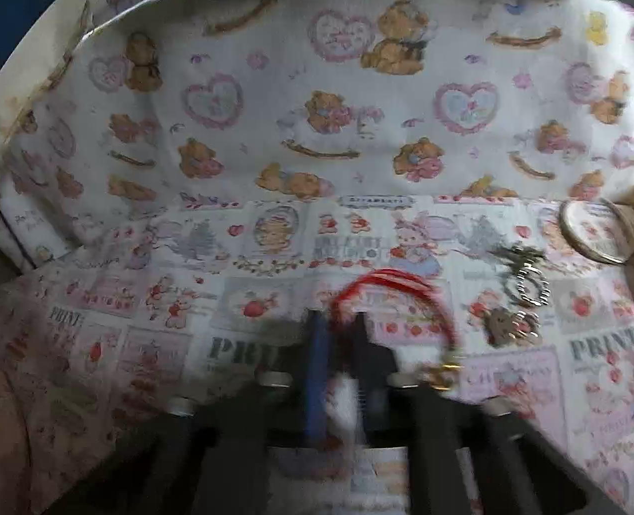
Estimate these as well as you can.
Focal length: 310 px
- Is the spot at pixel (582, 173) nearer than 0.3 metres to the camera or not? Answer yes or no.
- yes
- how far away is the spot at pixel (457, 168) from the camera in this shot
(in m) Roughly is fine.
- The spot at pixel (457, 168) sits about 0.16 metres away.
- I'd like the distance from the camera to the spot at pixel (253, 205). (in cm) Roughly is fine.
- I'd estimate 19 centimetres.
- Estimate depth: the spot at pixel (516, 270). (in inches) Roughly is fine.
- Maybe 5 inches.
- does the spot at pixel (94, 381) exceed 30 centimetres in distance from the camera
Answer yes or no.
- no
